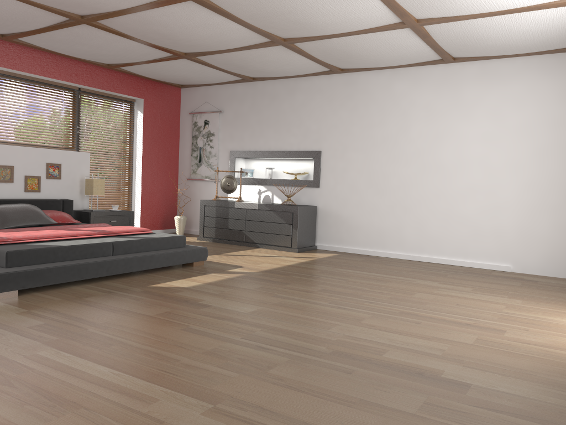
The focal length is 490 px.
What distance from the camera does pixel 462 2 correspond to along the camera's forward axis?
12.4ft

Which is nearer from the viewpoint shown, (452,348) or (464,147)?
(452,348)

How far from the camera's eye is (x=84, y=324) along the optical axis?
9.44 feet

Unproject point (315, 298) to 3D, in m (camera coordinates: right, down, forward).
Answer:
(0.25, 0.67, 3.81)

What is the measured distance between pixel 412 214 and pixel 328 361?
13.2ft

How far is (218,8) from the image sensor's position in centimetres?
422

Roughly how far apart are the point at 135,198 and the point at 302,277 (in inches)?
158

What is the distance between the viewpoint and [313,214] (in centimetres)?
674

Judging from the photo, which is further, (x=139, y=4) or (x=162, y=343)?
(x=139, y=4)

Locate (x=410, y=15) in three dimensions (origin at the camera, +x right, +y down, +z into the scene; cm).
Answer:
(109, -169, 421)

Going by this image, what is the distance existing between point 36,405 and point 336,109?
5541 millimetres

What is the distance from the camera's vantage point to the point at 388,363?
2442 mm

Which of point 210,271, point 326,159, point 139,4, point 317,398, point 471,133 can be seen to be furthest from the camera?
point 326,159

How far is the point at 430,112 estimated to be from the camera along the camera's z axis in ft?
19.7

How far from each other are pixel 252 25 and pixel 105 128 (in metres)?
3.56

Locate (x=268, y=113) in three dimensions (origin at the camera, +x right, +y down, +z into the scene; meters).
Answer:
(-0.21, -1.47, 7.27)

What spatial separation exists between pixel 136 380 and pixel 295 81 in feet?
18.4

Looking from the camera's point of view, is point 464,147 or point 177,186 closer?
point 464,147

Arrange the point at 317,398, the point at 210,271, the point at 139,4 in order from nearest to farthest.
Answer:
the point at 317,398, the point at 139,4, the point at 210,271

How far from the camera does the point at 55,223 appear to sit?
18.1ft

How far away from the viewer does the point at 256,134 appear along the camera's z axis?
7.40 m

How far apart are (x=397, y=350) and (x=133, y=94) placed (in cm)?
606

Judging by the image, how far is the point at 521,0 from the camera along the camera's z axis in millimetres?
3747
